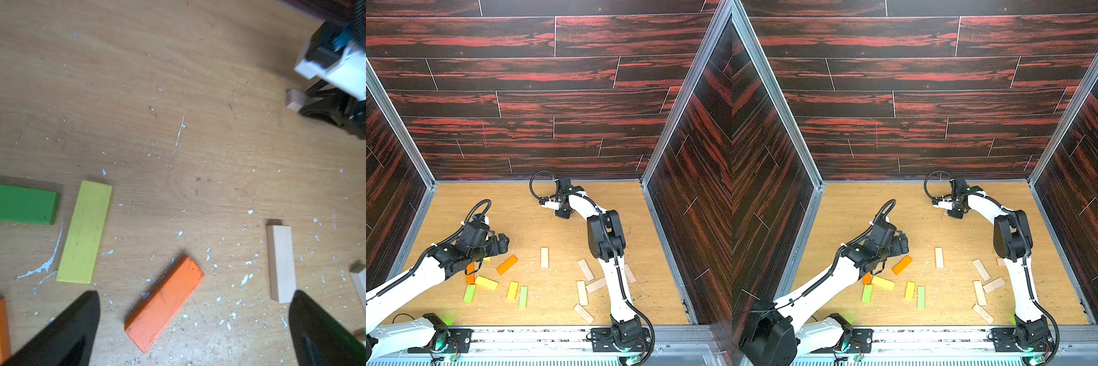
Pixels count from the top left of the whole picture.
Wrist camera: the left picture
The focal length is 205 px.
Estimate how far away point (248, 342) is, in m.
0.24
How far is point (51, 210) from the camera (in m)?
0.19
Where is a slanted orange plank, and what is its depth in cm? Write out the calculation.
Location: (163, 303)
Edge pixels: (150, 292), (177, 312)
Size in pixels = √((177 − 150)² + (312 − 292)²) = 34 px
Physical size ≈ 3.4 cm
Distance = focal length × physical size / size in pixels = 205 × 3.4 / 34 = 20.5 cm
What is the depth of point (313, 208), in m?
0.32
